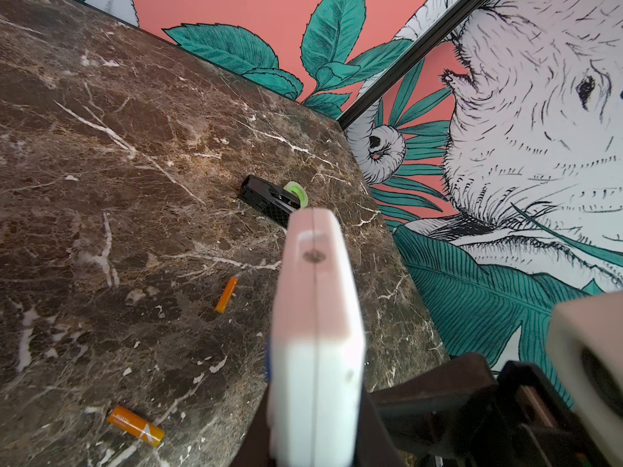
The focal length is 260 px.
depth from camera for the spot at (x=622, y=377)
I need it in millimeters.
72
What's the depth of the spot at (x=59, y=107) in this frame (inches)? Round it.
11
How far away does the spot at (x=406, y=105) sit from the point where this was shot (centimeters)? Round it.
75
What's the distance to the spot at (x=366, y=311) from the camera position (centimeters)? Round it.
49
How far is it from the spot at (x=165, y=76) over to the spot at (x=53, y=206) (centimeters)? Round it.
25
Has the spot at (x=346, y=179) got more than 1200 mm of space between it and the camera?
no
